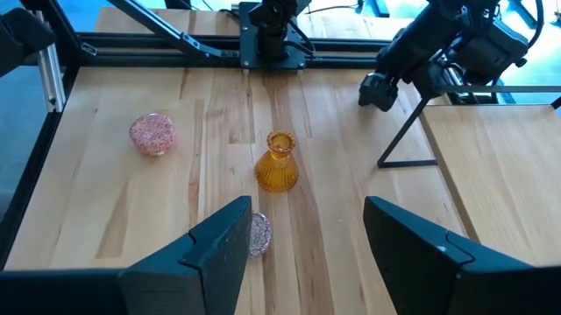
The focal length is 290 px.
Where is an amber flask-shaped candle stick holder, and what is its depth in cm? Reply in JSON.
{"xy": [275, 167], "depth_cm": 41.6}
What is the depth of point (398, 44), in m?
0.421
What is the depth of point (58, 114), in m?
0.465
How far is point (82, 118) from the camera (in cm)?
46.6
